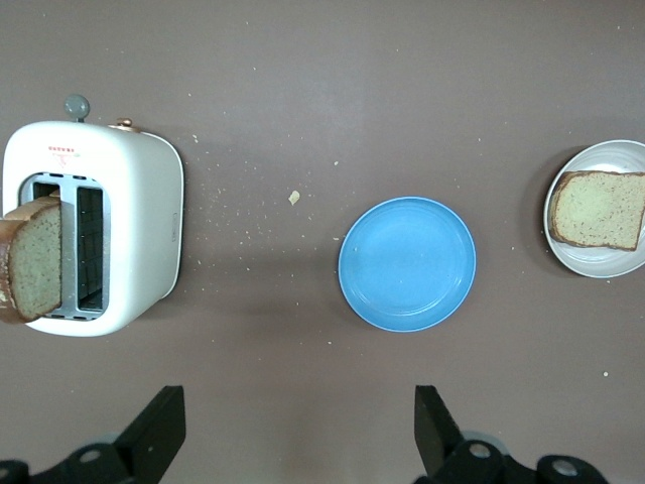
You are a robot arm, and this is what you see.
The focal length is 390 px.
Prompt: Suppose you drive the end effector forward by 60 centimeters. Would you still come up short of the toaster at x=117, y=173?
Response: No

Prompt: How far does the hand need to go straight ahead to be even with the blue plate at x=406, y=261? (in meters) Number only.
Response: 0.412

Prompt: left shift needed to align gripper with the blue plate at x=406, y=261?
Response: No

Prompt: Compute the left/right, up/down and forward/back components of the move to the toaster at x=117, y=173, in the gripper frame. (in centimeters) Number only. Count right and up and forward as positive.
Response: (-19.6, 11.4, 22.9)

